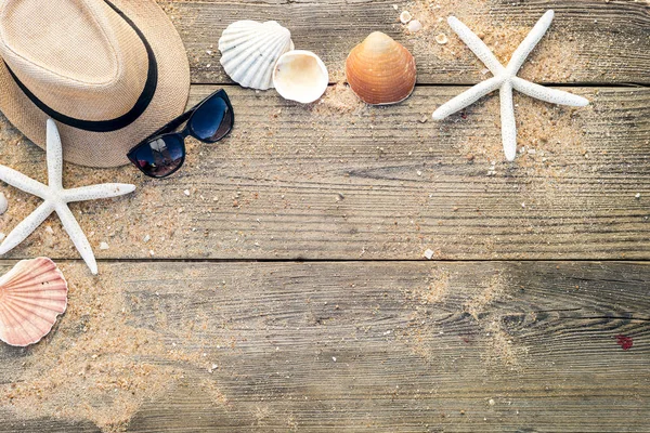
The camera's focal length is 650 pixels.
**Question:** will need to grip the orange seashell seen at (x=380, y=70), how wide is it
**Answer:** around 3.3 in

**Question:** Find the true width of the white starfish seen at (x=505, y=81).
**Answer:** around 7.3 in

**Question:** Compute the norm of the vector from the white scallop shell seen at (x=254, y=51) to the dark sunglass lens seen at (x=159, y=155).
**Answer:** around 6.6 in

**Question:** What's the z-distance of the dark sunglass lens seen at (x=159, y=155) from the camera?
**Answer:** around 30.6 in

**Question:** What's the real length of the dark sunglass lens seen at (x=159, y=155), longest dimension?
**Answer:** around 2.4 in

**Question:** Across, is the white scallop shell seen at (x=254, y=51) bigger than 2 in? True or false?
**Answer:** true

